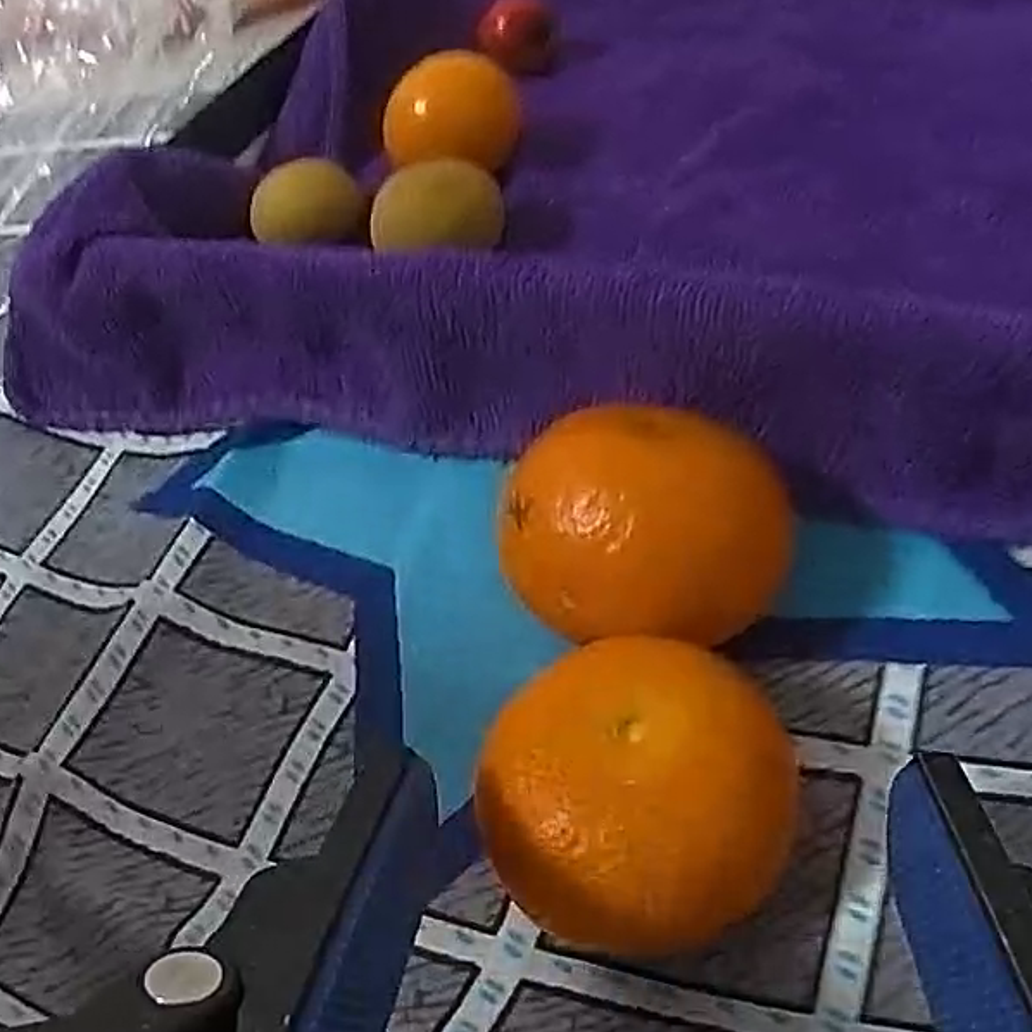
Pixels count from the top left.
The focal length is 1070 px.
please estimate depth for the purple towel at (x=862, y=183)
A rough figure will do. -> around 22 cm
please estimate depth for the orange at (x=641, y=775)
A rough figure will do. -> around 12 cm
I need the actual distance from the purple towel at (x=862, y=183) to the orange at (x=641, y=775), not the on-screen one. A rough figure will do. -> around 15 cm
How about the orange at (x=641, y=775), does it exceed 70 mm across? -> no
